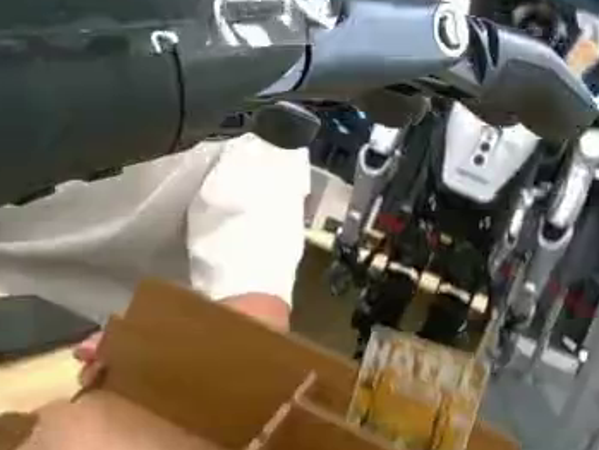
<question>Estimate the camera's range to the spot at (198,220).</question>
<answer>84.6 centimetres.</answer>
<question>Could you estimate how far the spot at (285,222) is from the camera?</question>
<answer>85.2 centimetres.</answer>
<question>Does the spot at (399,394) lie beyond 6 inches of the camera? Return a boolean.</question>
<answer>True</answer>
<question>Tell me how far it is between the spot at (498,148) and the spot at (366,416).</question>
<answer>183.7 centimetres.</answer>
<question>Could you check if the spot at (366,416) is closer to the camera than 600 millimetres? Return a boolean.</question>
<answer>True</answer>
